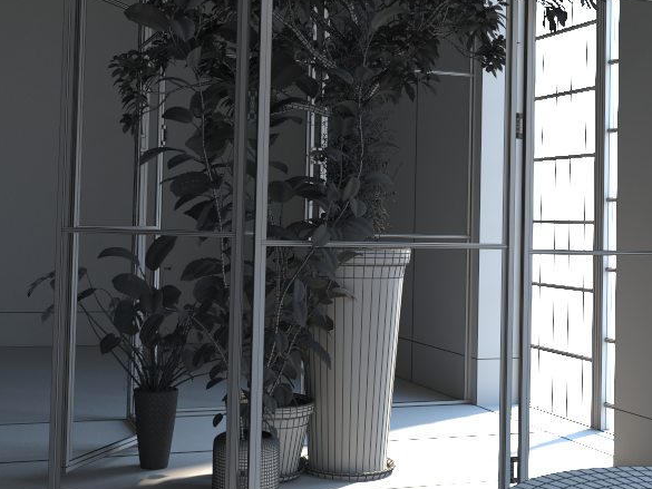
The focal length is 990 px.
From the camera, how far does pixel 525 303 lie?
13.7ft

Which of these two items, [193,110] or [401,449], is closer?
[193,110]

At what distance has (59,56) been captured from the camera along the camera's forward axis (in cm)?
910

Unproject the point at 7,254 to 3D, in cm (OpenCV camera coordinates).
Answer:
(-292, 9, 901)

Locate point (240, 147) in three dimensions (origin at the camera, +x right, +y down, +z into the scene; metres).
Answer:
(-0.33, -0.37, 3.74)

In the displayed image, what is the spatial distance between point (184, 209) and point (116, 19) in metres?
1.94

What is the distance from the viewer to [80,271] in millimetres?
5021

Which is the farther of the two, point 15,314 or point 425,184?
point 15,314

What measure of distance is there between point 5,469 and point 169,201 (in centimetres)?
500

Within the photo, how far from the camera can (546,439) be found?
5.79 meters

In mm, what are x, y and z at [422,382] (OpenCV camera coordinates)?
(726, 1034, 7528)

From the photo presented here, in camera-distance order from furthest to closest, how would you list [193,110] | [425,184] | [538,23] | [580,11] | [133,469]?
[425,184] → [538,23] → [580,11] → [133,469] → [193,110]

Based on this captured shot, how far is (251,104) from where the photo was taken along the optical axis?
373 centimetres

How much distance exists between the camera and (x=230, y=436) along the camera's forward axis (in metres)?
3.78

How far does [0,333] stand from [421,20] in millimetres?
6020

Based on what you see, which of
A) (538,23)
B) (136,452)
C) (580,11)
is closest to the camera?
(136,452)

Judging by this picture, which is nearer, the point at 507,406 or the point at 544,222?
the point at 507,406

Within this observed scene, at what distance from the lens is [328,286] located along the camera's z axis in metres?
4.39

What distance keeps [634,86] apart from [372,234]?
1888mm

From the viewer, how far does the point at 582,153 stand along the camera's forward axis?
248 inches

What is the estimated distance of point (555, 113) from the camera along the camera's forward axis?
6562mm

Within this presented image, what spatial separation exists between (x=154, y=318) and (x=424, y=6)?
5.85ft

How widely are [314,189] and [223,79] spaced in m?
0.68
